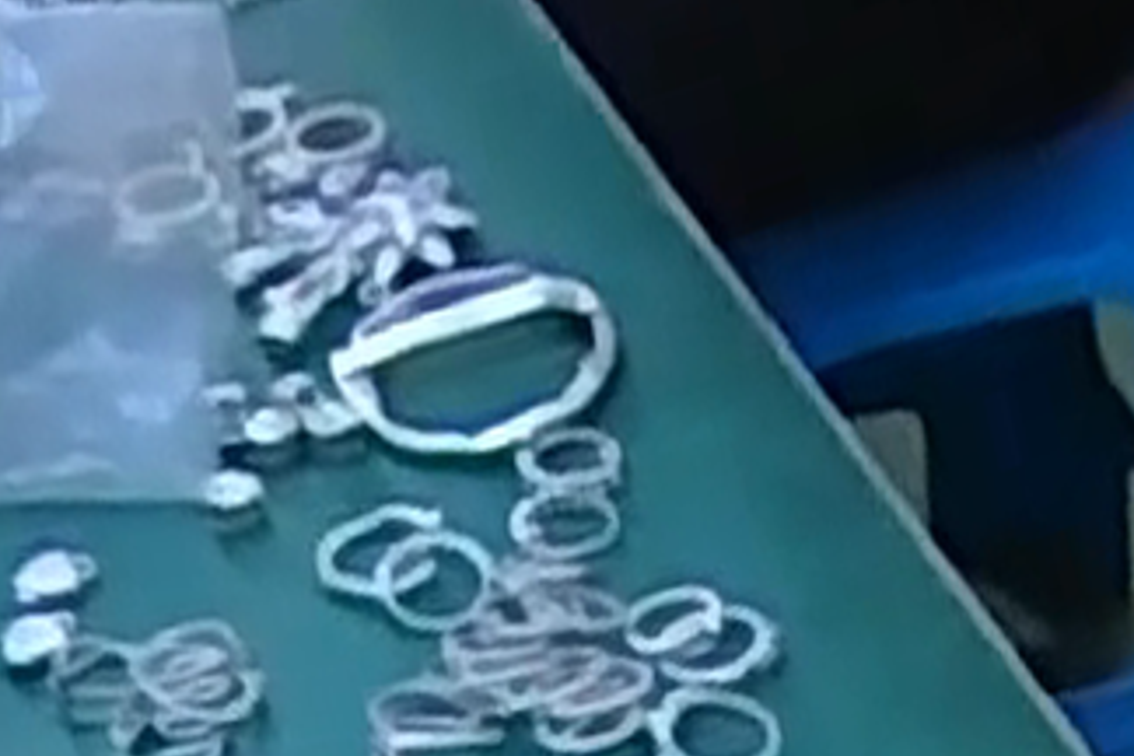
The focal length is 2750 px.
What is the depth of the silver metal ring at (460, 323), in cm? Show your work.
Edges: (328, 361), (618, 361)
Physical span ≈ 6.2 cm
Apparent span = 618 - 328 = 290 px
Depth = focal length · physical span / apparent span = 2750 · 6.2 / 290 = 58.8 cm
